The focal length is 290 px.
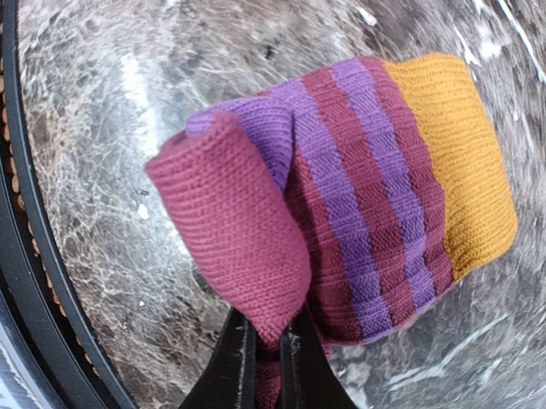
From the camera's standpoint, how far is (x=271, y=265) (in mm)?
63

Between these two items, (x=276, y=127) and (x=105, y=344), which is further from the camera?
(x=105, y=344)

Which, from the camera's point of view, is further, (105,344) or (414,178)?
(105,344)

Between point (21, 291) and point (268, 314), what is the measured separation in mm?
113

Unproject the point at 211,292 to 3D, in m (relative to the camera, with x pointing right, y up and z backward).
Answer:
(-0.018, -0.030, -0.096)

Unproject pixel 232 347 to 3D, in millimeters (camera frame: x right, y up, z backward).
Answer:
(-7, -30, -56)

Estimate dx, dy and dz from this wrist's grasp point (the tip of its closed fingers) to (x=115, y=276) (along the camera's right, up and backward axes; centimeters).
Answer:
(-5.5, 0.4, -1.4)

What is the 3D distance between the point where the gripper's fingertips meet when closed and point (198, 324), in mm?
33

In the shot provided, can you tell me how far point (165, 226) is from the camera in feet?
0.305

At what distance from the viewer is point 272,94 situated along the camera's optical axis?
7.9 cm

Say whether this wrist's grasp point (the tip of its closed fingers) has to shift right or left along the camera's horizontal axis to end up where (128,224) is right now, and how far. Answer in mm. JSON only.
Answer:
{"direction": "left", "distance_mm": 48}

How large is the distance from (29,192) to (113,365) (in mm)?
79

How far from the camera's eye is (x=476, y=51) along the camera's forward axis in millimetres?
88

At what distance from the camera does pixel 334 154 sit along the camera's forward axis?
7.8 cm

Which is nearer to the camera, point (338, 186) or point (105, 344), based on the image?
point (338, 186)

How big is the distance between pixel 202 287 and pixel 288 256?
4.4 centimetres

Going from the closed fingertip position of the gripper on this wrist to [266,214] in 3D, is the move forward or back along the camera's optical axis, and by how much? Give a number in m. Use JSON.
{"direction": "back", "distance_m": 0.019}

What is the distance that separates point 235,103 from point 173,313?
0.074 metres

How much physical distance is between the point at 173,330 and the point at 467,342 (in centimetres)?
13.0

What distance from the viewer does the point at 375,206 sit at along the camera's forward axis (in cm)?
7.7

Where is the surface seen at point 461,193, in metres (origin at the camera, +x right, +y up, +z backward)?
(0.063, 0.004, -0.079)

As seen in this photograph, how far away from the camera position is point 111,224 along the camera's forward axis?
92 mm

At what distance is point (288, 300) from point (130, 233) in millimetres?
60

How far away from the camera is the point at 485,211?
0.079 meters

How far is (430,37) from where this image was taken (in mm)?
87
